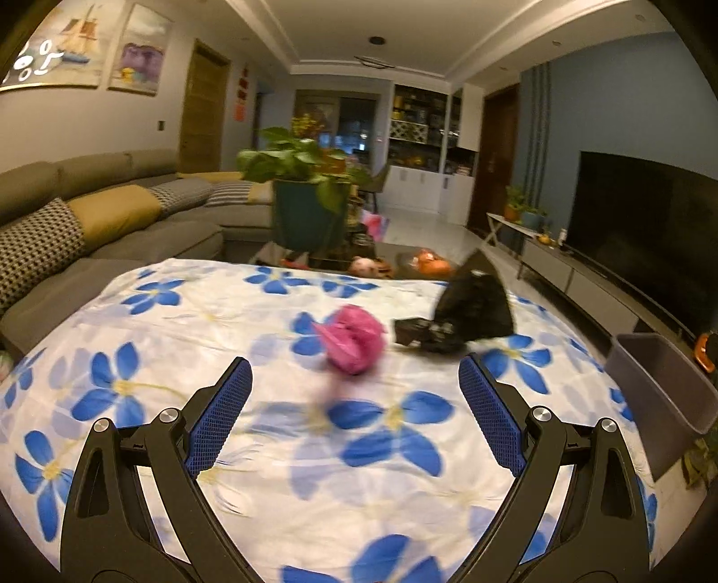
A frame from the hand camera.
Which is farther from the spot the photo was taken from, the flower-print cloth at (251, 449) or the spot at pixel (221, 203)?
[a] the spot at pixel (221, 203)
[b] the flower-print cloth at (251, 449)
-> a
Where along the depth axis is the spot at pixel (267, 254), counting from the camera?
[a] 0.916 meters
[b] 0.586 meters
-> a
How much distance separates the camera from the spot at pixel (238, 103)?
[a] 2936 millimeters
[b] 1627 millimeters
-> a
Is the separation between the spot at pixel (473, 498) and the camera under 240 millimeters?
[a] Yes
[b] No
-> a
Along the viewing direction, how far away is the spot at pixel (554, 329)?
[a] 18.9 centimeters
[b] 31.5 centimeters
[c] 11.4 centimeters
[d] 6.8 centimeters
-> b
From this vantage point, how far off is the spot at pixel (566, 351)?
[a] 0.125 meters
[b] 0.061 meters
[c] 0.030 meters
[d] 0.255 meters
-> d
